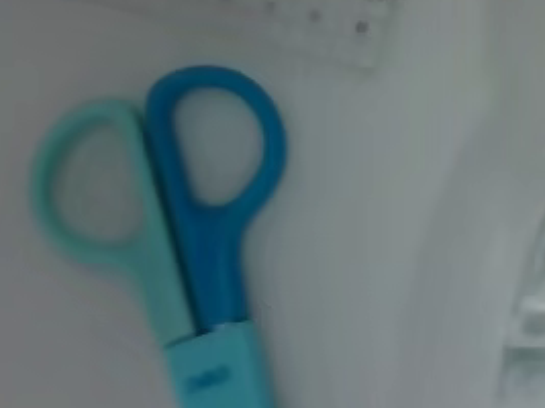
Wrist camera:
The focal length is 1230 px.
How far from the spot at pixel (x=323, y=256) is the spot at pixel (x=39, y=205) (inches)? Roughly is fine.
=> Around 2 in
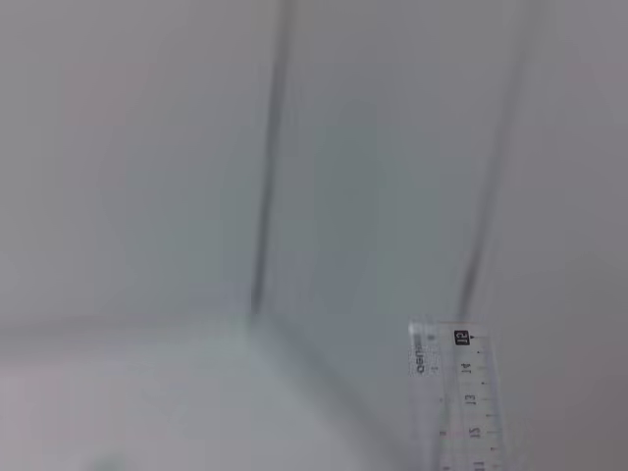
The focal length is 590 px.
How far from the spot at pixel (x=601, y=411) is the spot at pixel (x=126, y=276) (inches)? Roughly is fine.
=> Around 23 in
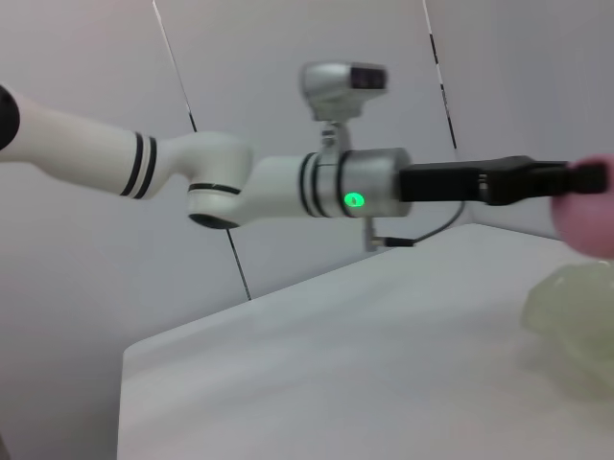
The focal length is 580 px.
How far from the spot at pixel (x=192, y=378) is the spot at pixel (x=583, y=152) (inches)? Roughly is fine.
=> Around 21 in
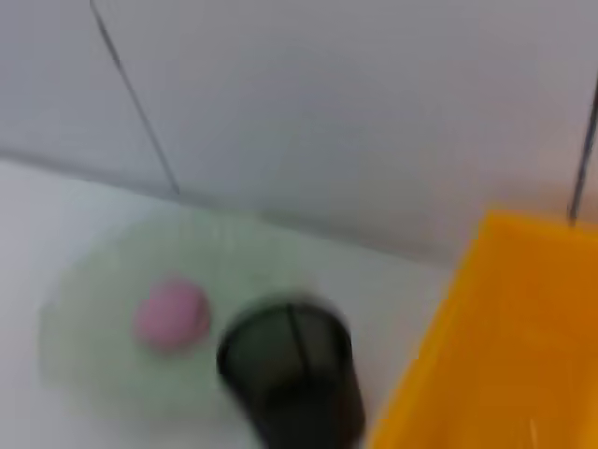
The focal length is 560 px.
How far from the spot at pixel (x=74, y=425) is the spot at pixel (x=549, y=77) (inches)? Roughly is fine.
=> Around 17 in
